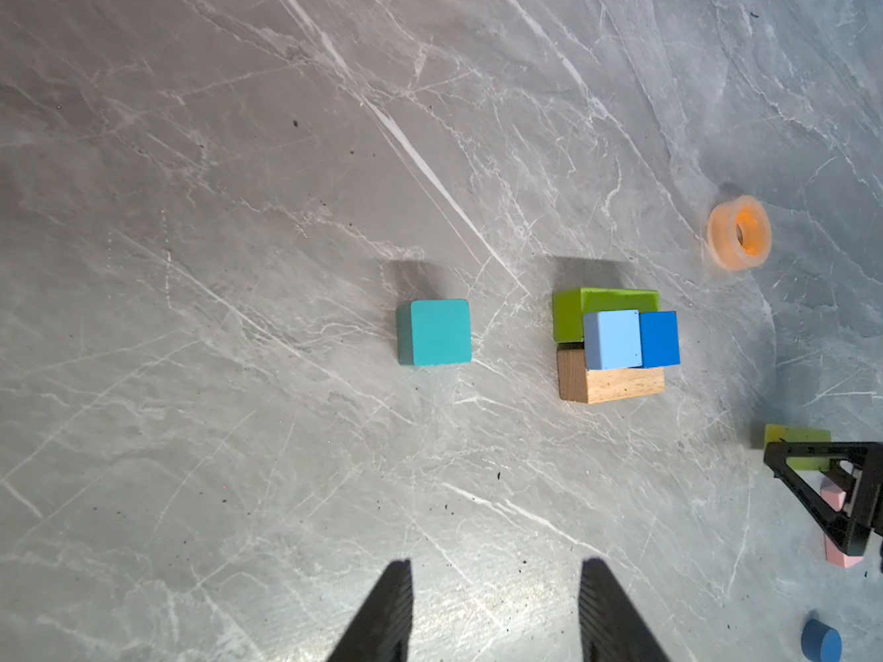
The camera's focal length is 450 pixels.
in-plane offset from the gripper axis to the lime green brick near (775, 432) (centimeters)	22 to the right; 13 down
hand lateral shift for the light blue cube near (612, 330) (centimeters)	7 to the right
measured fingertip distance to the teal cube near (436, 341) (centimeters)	13
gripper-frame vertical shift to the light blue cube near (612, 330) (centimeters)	2 down
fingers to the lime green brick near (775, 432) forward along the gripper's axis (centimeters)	21
